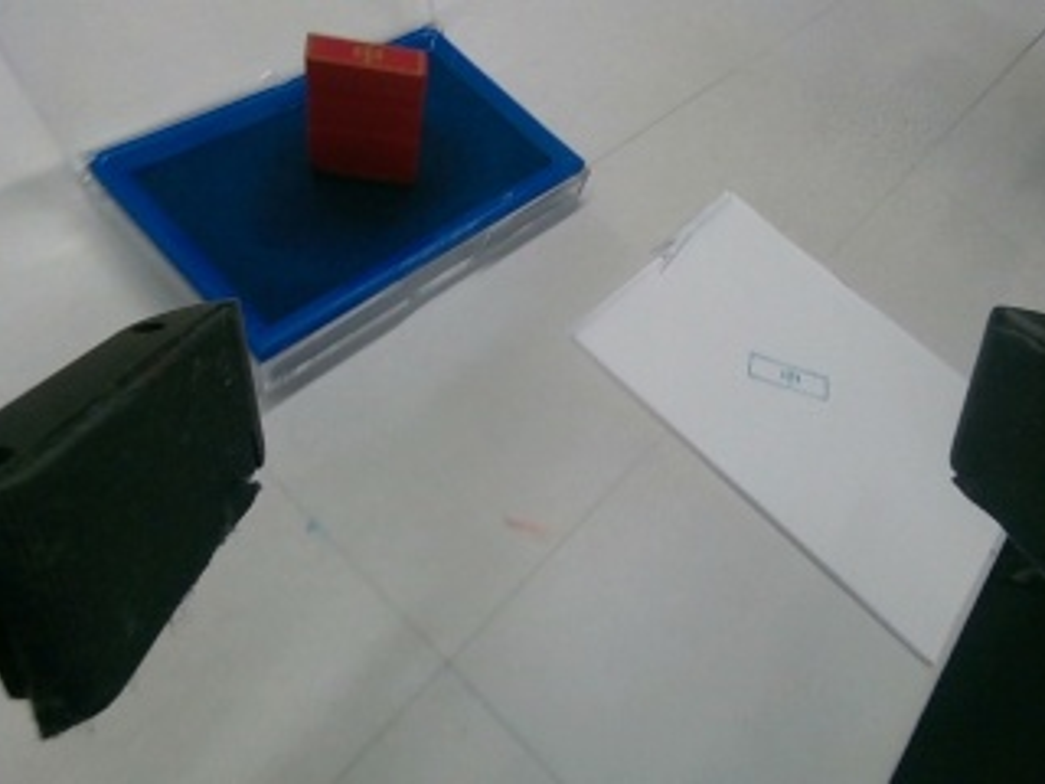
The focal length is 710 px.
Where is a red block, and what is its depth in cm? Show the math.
Location: (367, 109)
Endpoints: (305, 107), (422, 107)
Apparent size = 422 - 305 = 117 px
Real size ≈ 3.3 cm
Distance = focal length · real size / apparent size = 710 · 3.3 / 117 = 20.0 cm
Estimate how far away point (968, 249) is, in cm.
31.3
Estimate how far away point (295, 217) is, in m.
0.21
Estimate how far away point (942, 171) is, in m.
0.34
